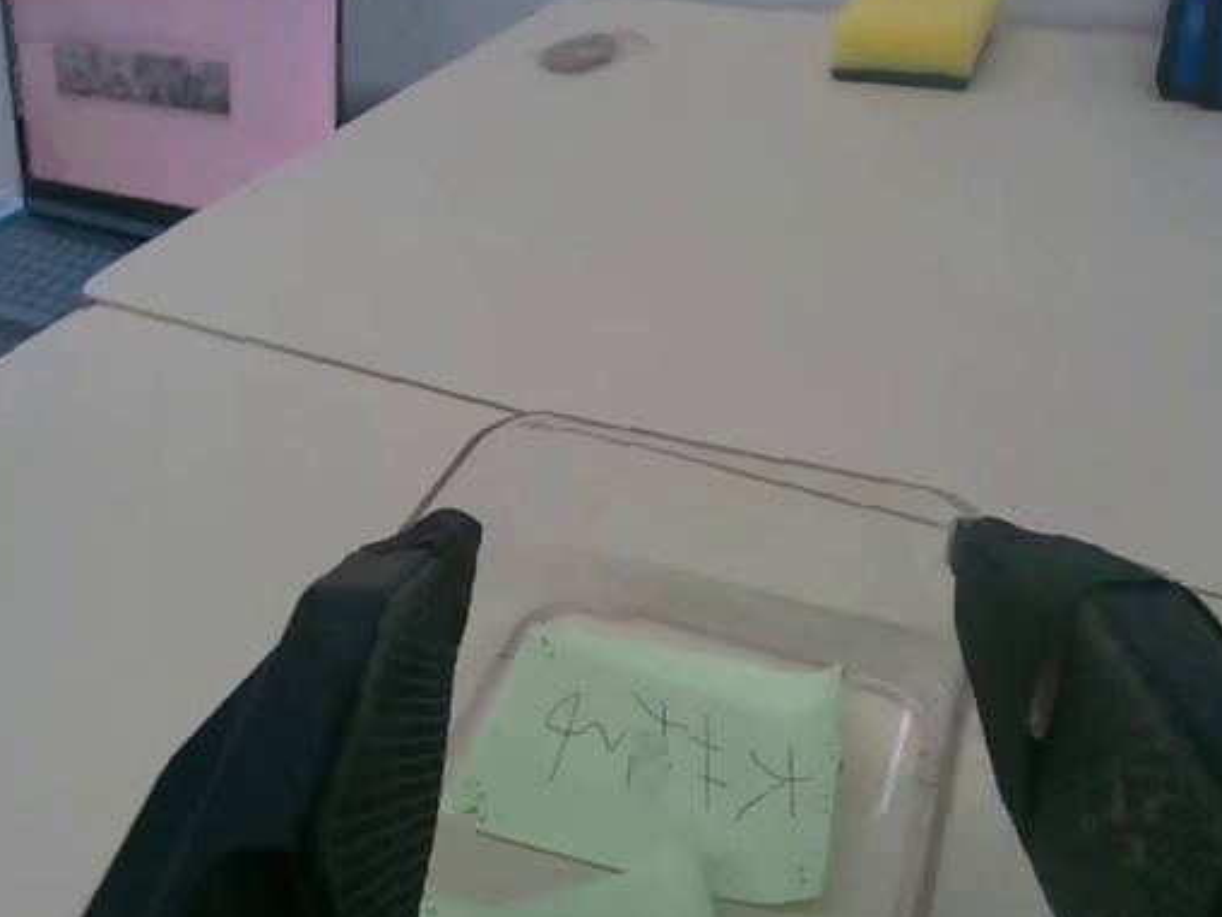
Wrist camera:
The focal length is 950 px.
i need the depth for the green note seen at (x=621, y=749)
Somewhere near 22.5 centimetres.
